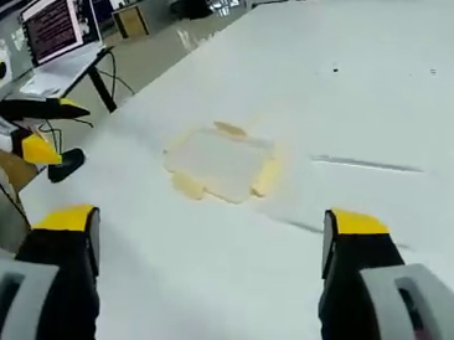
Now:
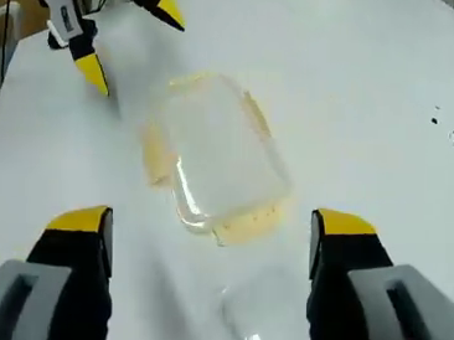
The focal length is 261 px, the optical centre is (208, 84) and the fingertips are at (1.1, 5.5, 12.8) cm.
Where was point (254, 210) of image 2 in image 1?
[264, 170]
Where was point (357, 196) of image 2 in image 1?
[331, 137]
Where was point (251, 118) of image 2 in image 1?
[228, 136]
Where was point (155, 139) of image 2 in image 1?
[186, 181]
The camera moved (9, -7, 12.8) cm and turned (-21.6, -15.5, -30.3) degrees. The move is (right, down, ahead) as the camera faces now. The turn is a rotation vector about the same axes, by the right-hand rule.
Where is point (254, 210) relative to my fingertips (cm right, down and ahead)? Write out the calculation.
Same point in image 1: (264, 170)
Lens distortion: significant, but it mostly cancels in the depth
With the camera's turn undone = (264, 170) rotated by (21.6, 15.5, 30.3) degrees = (307, 110)
Parallax in y = 110 - 210 = -100 px
Pixels from centre = 110 - 84 = 26 px
Depth = (focal length × move down - pixels from centre × move ahead) / parallax = (261 × (-7) - 26 × 12.8) / (-100) = (-1827 - 332.8) / (-100) = -2159.8 / (-100) = 21.6 cm
Right of the camera ≈ 4.2 cm
Down from the camera ≈ 11.5 cm
From the fingertips = (right, down, depth) - fingertips = (4.2, 11.5, 21.6) - (1.1, 5.5, 12.8) = (3.1, 6.0, 8.8) cm
If I closed now, would that point be between the fingertips? no
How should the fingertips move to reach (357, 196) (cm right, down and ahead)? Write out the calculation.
Same point in image 1: (331, 137)
Lens distortion: too large to triangulate
Depth by eye ≈ 20.4 cm
Right of the camera ≈ 14.3 cm
Down from the camera ≈ 10.7 cm
From the fingertips = (right, down, depth) - fingertips = (14.3, 10.7, 20.4) - (1.1, 5.5, 12.8) = (13.2, 5.2, 7.6) cm
If I closed now, would that point be between the fingertips? no
